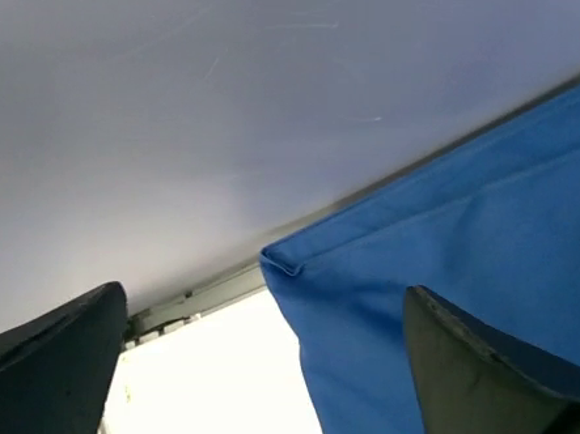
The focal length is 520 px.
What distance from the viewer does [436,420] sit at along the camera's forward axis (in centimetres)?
11.8

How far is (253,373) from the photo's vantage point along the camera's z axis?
0.318 m

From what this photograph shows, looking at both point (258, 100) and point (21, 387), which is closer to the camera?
point (21, 387)

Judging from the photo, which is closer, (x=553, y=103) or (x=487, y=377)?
(x=487, y=377)

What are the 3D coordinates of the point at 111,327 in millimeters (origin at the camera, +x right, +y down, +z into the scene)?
(-48, 30, 135)

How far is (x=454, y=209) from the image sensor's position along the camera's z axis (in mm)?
251

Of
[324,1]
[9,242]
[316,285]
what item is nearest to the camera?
[324,1]

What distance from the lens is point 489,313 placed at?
23.8 cm

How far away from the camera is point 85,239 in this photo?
0.237 m

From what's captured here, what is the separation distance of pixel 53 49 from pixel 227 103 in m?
0.056

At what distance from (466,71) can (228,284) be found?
20.8 cm

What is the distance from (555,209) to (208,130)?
0.510 ft

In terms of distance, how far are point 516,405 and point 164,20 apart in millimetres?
103

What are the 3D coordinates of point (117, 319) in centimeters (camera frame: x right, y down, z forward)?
(-4.8, 2.8, 14.1)

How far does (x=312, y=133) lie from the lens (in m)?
0.198

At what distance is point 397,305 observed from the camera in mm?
262

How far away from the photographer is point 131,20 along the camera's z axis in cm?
11.3

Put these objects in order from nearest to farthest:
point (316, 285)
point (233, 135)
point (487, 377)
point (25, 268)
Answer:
1. point (487, 377)
2. point (233, 135)
3. point (25, 268)
4. point (316, 285)

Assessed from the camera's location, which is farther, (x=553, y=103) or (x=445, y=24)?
(x=553, y=103)

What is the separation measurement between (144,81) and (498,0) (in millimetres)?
101

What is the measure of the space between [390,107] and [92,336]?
0.435 feet

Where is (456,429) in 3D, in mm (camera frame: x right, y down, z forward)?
(34, 44, 105)

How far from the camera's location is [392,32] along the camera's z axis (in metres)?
0.147
